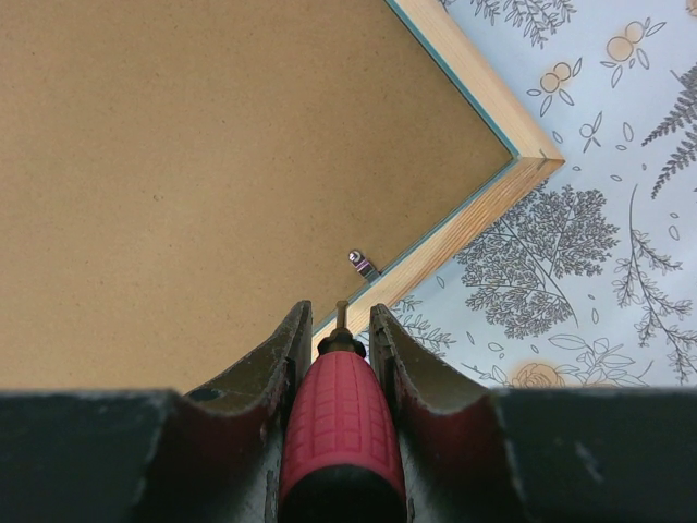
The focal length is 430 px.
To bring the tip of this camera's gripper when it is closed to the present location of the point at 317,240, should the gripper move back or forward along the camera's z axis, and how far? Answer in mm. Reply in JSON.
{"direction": "forward", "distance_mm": 77}

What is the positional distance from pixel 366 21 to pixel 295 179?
84 mm

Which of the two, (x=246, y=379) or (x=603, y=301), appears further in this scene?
(x=603, y=301)

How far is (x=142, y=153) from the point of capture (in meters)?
0.22

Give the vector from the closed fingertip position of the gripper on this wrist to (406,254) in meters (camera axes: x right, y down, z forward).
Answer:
(0.033, -0.022, 0.071)

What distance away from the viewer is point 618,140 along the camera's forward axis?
21.9 centimetres

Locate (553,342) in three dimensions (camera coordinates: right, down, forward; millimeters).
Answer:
(117, 45, 239)

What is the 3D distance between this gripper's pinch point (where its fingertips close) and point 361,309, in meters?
0.07

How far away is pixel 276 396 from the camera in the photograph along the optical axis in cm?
7.6

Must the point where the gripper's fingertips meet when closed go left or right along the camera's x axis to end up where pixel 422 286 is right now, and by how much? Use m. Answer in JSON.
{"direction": "right", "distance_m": 0.044}

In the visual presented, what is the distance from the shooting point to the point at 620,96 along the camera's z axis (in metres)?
0.22

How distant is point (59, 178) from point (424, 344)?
0.22 m

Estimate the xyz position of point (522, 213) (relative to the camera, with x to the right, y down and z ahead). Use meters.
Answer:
(0.094, -0.027, 0.228)

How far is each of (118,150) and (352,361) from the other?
18.7 cm

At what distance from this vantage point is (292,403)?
94 millimetres

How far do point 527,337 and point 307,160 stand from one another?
15.5 cm

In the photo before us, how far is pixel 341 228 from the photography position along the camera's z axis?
22.5 cm

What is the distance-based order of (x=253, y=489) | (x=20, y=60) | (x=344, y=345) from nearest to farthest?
(x=253, y=489), (x=344, y=345), (x=20, y=60)

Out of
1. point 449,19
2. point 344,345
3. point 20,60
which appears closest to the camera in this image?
point 344,345

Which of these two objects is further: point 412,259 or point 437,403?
point 412,259

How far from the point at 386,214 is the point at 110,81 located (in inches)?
6.24

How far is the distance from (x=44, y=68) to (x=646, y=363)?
1.191 ft

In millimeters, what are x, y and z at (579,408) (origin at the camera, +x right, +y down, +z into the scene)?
(19, 12, 34)

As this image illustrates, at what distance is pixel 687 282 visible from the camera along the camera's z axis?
0.752 ft

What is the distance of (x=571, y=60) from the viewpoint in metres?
0.21

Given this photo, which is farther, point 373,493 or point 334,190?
point 334,190

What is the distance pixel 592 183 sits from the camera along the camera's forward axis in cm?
22.4
